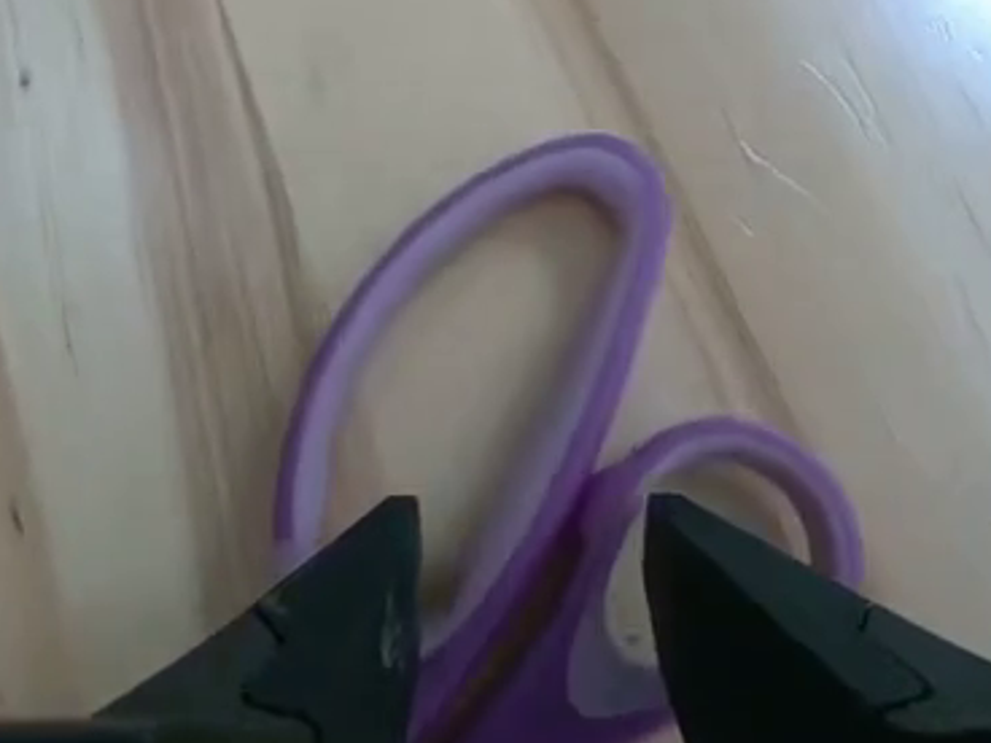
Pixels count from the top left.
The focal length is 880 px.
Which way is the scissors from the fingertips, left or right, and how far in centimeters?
right by 0.1
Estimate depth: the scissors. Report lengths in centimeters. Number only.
10.0
